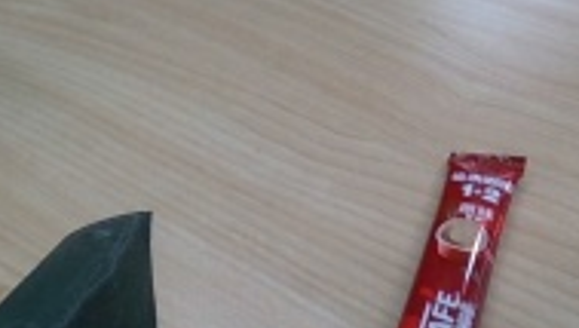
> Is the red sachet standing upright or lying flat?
The red sachet is lying flat.
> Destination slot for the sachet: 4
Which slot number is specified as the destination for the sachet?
The specified destination is slot 4.
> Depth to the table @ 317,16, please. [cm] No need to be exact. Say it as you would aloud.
thirty-four centimetres
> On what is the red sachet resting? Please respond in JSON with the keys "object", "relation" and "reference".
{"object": "red sachet", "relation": "on", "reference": "light wood-grain surface"}
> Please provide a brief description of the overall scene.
The photo shows a light wood-grain surface with a shiny red sachet, bearing white lettering and a picture of a cup, on the right-hand side. A dark, pointed shape, which may be part of the gripper, enters from the lower left. The rest of the visible surface is clear.
